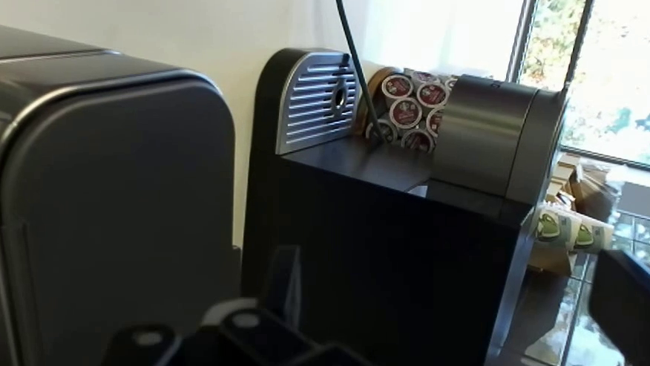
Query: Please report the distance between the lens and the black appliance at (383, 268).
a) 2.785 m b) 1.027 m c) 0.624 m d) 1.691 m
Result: c)
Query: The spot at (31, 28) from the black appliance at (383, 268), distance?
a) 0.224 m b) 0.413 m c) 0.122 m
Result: b)
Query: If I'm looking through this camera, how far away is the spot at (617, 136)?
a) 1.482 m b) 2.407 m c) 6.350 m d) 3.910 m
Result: d)
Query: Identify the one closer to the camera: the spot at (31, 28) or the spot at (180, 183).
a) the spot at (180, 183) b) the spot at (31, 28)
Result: a)
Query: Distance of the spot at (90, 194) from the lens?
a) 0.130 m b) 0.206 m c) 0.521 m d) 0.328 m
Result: b)
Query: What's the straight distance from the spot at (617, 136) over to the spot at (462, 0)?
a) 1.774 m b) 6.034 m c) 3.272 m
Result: c)
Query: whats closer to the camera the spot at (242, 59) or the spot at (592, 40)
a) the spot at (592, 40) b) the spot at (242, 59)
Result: b)
